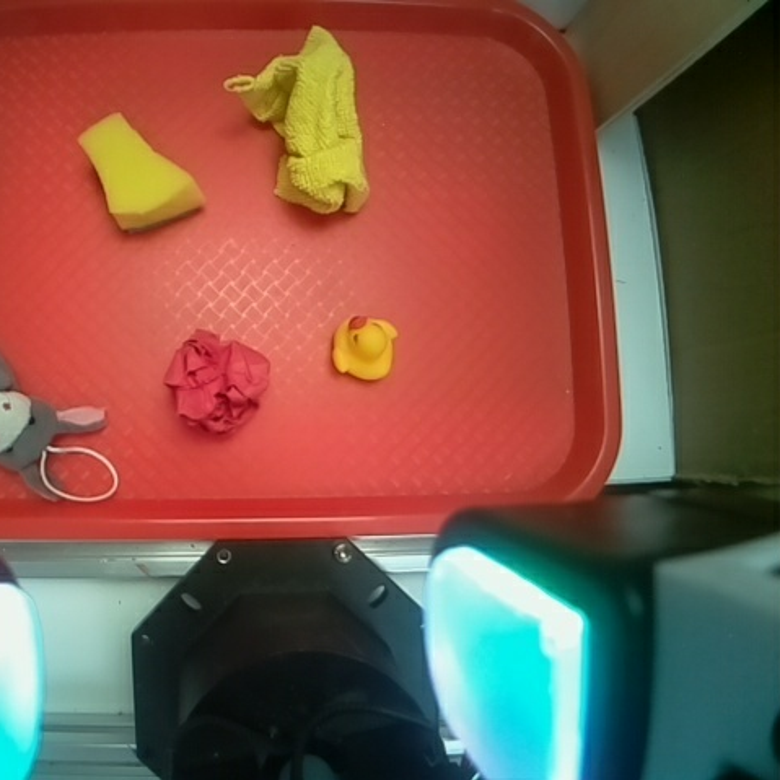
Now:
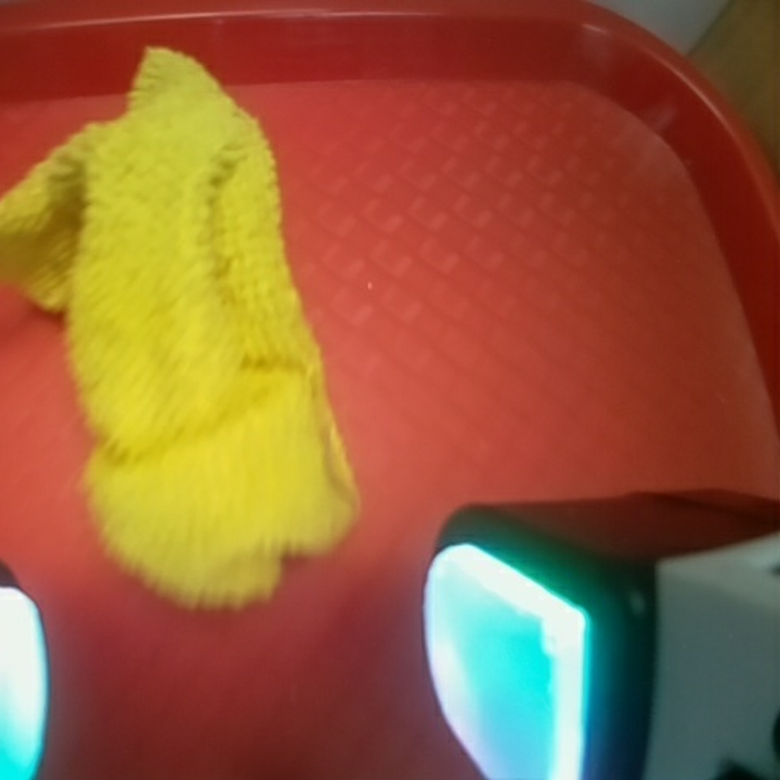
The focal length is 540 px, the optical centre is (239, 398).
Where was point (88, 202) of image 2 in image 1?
[297, 80]
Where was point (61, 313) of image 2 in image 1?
[265, 123]
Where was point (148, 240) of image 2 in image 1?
[315, 93]
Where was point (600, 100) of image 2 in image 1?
[505, 48]
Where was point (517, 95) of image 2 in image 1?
[464, 43]
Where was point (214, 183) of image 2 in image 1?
[334, 77]
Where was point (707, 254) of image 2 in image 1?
[541, 125]
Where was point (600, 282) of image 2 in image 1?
[483, 132]
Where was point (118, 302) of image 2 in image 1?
[305, 111]
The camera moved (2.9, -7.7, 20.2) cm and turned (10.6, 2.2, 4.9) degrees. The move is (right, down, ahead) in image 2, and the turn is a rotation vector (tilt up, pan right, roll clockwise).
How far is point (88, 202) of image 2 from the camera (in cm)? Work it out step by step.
Match in image 1: (297, 80)
Lens distortion: too large to triangulate
Depth by eye ≈ 7.8 cm
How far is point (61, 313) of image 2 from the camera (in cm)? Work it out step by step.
Match in image 1: (265, 123)
Lens distortion: small
Corrected for the turn = (265, 123) rotated by (-10.6, -2.2, -4.9) degrees = (225, 239)
Shift in x = 225 - 61 = 164 px
Pixels from centre = 225 - 239 = -14 px
Depth = (focal length * move right - pixels from centre * move ahead) / shift = (540 * 2.9 - (-14) * 20.2) / 164 = (1566 - (-282.8)) / 164 = 1848.8 / 164 = 11.3 cm
